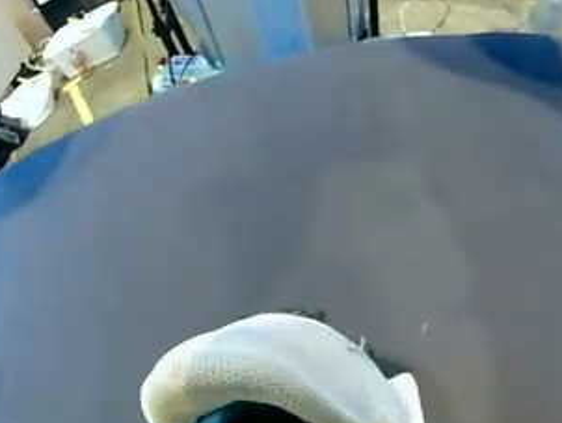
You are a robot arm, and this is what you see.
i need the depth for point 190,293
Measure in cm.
21.0

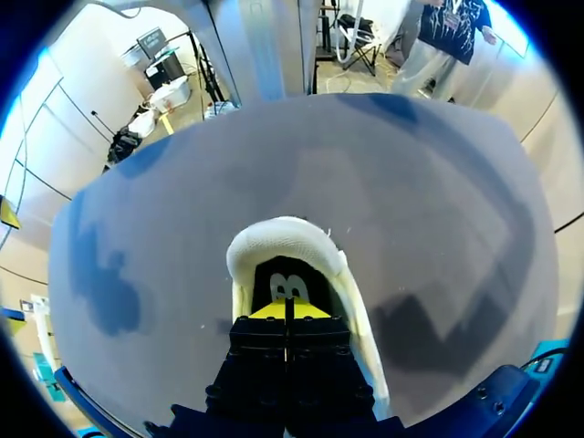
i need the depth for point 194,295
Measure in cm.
17.9

